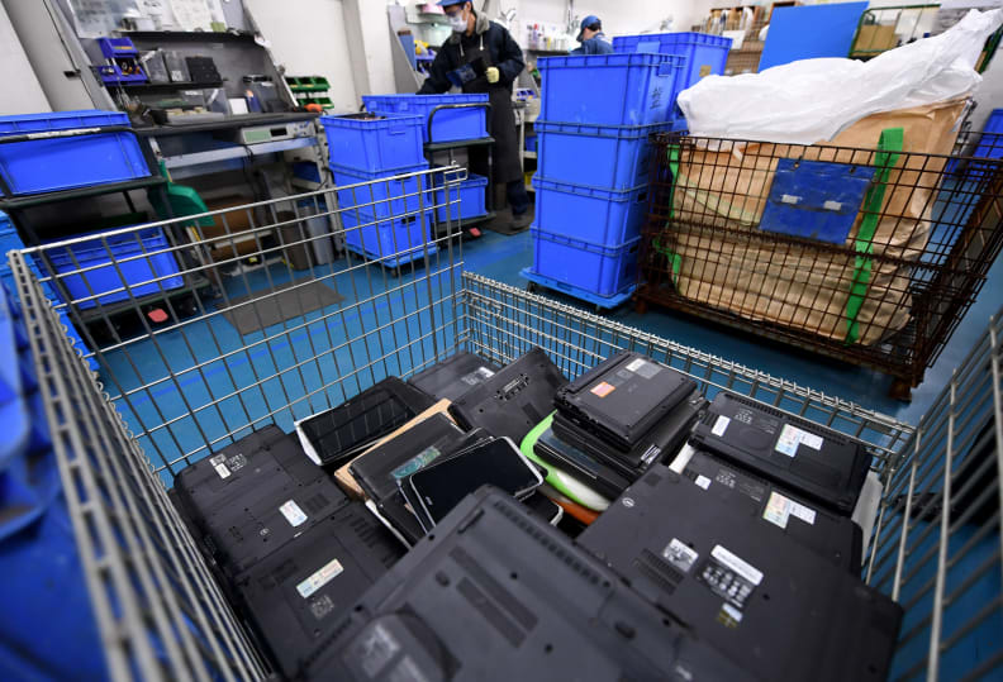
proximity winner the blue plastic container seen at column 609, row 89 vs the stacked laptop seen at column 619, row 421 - the stacked laptop
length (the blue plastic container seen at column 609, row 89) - 0.51 m
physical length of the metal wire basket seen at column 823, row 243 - 1.21 m
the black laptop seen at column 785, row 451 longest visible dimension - 0.35 m
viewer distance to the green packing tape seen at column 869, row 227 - 1.73 m
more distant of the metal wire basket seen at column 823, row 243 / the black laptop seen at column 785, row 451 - the metal wire basket
